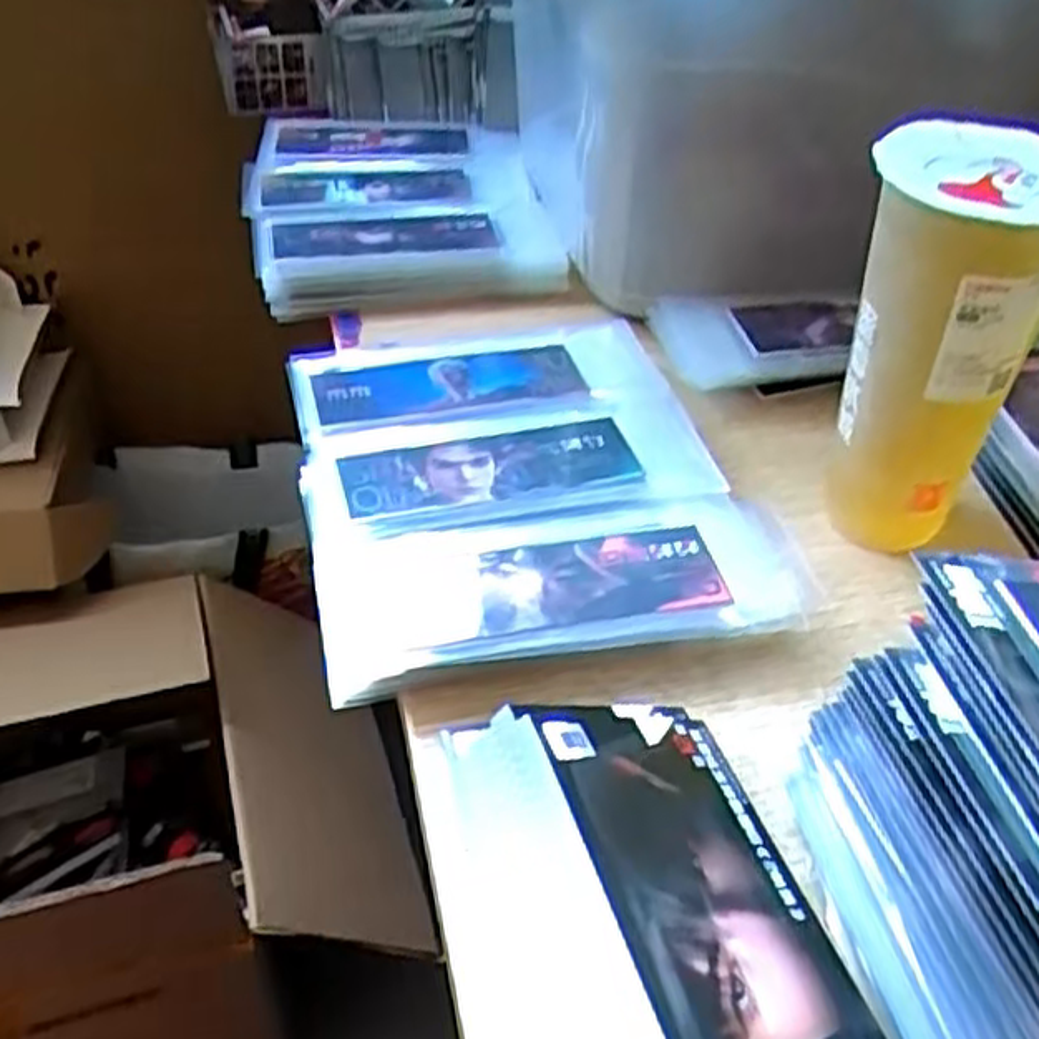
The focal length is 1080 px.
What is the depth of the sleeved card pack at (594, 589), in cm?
45.8
